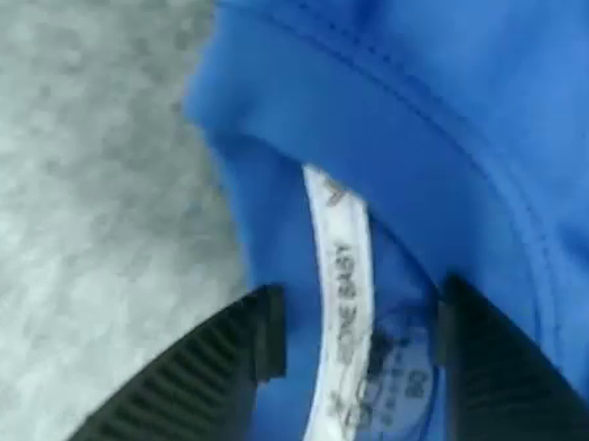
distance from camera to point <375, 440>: 0.129 m
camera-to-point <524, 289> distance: 0.117 m
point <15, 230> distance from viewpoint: 0.124 m
